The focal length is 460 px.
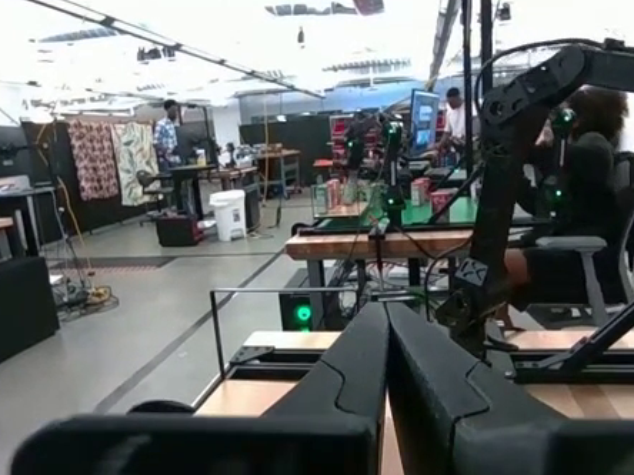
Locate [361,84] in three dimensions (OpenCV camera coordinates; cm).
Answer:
(53.6, -179.1, 542.4)

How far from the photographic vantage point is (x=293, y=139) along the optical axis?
5.720 m

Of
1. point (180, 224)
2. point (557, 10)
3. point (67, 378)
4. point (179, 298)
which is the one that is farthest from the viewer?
point (180, 224)

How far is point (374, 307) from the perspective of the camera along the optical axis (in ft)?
0.332

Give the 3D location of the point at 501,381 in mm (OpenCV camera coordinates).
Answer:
(27, 21, 66)

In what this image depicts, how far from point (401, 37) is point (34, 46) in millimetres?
4023

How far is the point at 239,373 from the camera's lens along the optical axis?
74.3 centimetres

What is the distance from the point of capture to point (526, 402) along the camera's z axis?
0.195ft

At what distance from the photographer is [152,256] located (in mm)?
5338

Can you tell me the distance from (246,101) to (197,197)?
4.296 feet

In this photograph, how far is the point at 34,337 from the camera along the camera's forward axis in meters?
3.215

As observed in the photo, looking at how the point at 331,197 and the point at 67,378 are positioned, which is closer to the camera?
the point at 331,197

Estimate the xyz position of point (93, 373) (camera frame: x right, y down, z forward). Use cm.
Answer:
(-128.0, 78.1, 271.9)

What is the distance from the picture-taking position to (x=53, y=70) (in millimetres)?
5350

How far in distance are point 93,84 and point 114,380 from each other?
13.561ft

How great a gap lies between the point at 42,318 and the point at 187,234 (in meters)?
2.340

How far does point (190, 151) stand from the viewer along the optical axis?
5.719 metres

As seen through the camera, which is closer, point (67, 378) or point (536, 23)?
point (67, 378)

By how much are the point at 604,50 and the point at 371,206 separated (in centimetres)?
154.0

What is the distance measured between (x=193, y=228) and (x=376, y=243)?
4146mm

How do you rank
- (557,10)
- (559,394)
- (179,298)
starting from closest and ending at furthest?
1. (559,394)
2. (179,298)
3. (557,10)

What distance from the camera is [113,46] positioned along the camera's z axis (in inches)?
213.46

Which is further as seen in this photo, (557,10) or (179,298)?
(557,10)
